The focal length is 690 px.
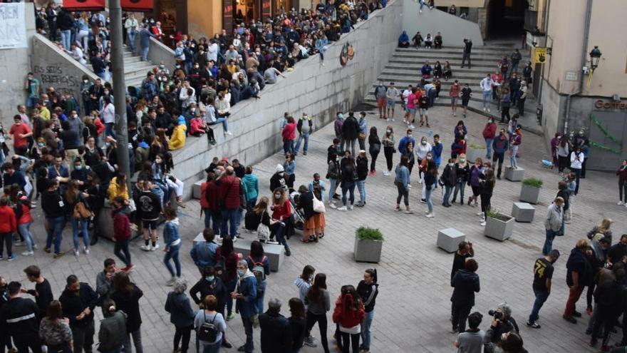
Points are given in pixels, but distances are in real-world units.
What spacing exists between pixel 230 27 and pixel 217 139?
40.4ft

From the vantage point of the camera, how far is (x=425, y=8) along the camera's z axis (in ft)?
122

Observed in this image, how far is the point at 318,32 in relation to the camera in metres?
26.5

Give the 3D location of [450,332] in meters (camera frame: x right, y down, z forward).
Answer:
(2.30, 2.62, 11.61)

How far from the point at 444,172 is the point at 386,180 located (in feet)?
8.95

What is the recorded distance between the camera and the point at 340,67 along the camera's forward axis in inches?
1121

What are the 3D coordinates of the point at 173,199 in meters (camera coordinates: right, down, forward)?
(-3.09, 0.50, 15.28)

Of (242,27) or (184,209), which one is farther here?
(242,27)

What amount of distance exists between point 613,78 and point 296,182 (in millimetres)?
12545

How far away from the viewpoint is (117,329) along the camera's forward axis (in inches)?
347

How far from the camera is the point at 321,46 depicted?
26.1 metres

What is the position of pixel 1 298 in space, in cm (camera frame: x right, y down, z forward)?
(-409, 160, 907)

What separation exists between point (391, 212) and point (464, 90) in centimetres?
1314

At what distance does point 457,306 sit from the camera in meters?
11.1

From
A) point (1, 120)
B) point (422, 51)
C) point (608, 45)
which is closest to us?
point (1, 120)

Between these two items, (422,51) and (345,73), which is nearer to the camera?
(345,73)

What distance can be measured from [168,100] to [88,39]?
572cm

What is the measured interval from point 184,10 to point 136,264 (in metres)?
17.8

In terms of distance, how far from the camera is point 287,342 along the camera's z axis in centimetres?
904

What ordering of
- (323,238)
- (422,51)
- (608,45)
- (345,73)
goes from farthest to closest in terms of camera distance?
1. (422,51)
2. (345,73)
3. (608,45)
4. (323,238)

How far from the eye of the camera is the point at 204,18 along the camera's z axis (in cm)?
2861

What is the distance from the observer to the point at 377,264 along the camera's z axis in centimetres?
1445

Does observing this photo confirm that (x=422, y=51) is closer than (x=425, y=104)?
No
